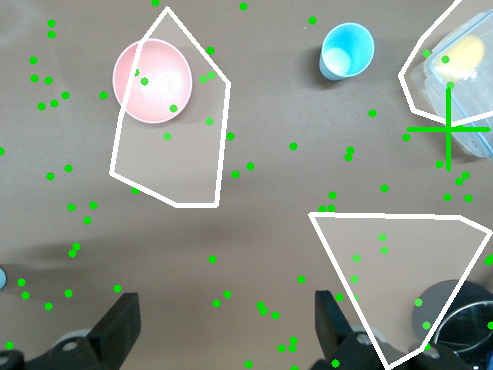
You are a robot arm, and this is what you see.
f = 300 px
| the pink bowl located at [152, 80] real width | 0.136 m |
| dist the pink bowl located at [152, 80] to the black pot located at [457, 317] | 0.682 m |
